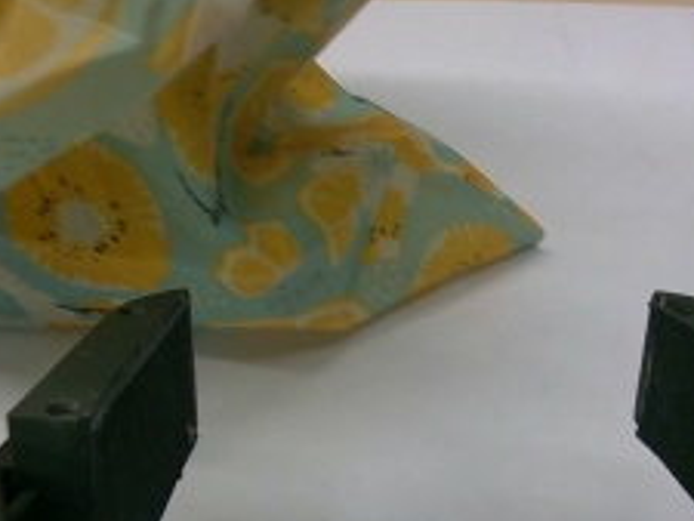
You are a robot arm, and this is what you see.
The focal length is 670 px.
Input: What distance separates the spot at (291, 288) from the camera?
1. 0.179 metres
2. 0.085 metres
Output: 1. 0.179 metres
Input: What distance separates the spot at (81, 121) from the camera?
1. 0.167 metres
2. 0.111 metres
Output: 2. 0.111 metres
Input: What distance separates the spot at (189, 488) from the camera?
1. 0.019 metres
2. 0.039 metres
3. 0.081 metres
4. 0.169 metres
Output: 4. 0.169 metres
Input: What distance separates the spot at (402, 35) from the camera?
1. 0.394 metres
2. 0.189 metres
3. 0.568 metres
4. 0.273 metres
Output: 1. 0.394 metres
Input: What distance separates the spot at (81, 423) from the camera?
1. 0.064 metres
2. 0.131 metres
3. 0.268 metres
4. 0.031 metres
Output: 1. 0.064 metres
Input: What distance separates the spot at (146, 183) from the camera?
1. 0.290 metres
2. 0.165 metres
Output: 2. 0.165 metres
